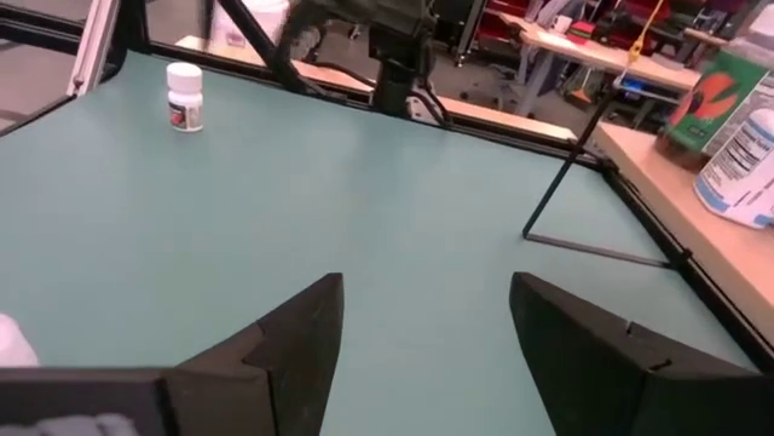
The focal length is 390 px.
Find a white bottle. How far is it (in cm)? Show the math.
Pixel: (184, 73)
Edge pixels: (183, 62), (187, 131)
Size in the image = √((187 - 183)² + (131 - 62)²) = 69 px
Actual size ≈ 7.2 cm
Depth = focal length × actual size / size in the image = 390 × 7.2 / 69 = 40.7 cm
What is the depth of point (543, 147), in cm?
63.5
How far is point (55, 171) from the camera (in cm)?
33.6
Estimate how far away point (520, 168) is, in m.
0.566
